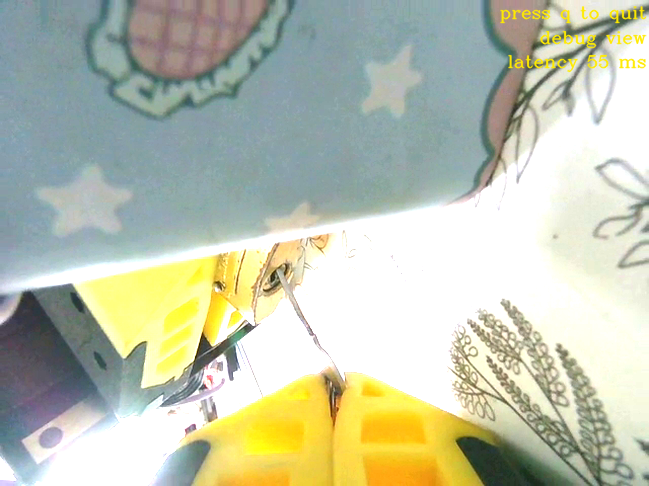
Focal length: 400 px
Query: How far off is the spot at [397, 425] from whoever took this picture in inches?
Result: Its depth is about 2.8 inches.
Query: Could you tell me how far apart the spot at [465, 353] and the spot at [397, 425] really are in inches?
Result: The distance is about 0.7 inches.
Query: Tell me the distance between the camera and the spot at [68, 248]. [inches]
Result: It's 1.4 inches away.
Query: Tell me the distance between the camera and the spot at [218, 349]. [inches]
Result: Somewhere near 5.8 inches.
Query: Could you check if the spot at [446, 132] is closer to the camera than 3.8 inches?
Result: yes
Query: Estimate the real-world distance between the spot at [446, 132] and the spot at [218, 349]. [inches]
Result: It's about 4.9 inches.
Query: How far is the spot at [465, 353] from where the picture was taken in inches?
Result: The camera is 2.6 inches from the spot at [465, 353].
